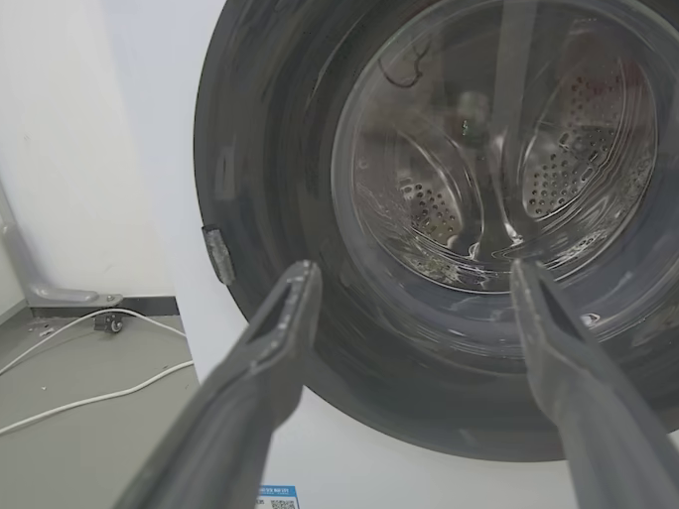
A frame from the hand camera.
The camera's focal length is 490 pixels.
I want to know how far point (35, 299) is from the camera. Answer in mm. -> Looking through the camera, point (35, 299) is about 1315 mm away.
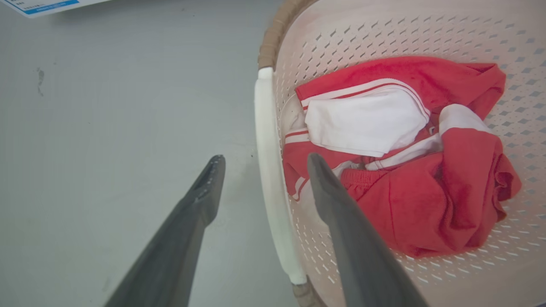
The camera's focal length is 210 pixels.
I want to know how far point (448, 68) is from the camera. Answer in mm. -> Looking through the camera, point (448, 68) is about 244 mm away.
